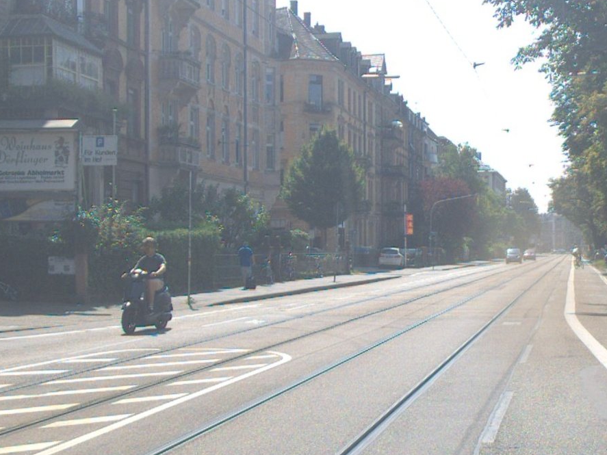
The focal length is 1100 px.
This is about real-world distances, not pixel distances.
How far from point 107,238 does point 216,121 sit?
29.3 meters

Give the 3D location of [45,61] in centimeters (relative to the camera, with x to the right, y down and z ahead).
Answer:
(-840, -520, 3732)

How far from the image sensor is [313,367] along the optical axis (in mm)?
14420

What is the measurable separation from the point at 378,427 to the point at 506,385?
3.10 meters

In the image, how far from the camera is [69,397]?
1191cm

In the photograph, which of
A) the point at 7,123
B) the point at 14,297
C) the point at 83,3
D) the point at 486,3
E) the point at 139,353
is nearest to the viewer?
the point at 139,353

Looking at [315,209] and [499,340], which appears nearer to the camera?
[499,340]

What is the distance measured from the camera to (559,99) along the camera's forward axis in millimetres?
74732

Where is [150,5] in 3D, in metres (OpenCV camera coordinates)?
(-6.78, -9.47, 50.54)

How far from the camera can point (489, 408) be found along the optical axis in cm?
1032

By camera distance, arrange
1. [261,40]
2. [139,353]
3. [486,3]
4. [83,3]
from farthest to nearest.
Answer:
[261,40], [83,3], [486,3], [139,353]

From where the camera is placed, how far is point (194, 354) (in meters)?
16.5

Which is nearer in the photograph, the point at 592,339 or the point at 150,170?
the point at 592,339

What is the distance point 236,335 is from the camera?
20156 millimetres

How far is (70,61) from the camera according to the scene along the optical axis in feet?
126

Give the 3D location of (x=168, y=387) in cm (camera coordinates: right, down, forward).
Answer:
(-150, 171, 1255)

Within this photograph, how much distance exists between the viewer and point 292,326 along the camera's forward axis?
22.0 metres

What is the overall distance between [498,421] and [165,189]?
140 feet

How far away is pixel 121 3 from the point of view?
47.6 m

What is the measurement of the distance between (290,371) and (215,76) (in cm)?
4675

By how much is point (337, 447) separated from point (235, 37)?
5597 centimetres

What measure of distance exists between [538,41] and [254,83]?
32787 mm

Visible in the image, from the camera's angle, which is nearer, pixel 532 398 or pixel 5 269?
pixel 532 398
